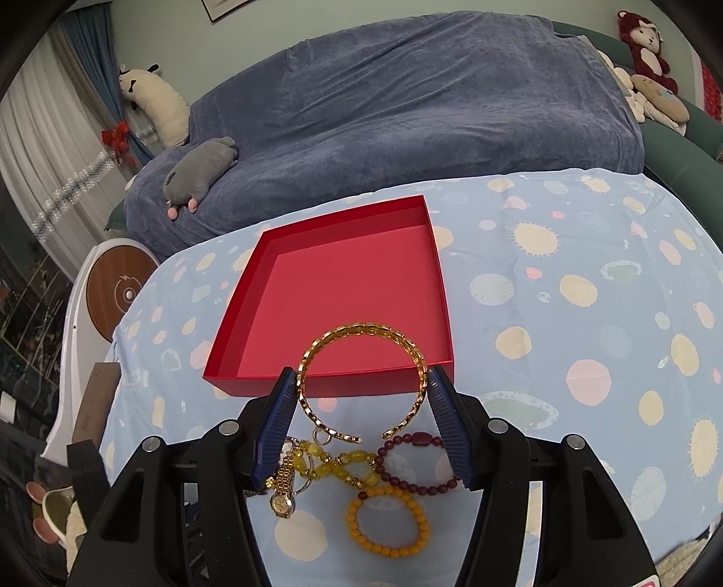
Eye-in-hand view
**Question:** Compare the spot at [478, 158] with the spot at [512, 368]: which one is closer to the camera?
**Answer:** The spot at [512, 368].

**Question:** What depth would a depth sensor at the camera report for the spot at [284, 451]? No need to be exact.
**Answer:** 227 mm.

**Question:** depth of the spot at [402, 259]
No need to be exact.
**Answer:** 339 mm.

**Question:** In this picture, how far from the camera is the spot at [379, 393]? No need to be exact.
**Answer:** 234 mm.

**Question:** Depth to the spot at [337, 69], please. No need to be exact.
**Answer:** 914 mm.

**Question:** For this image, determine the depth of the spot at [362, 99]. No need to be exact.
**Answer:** 950 mm.

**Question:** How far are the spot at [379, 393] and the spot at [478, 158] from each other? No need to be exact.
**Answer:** 802 mm.

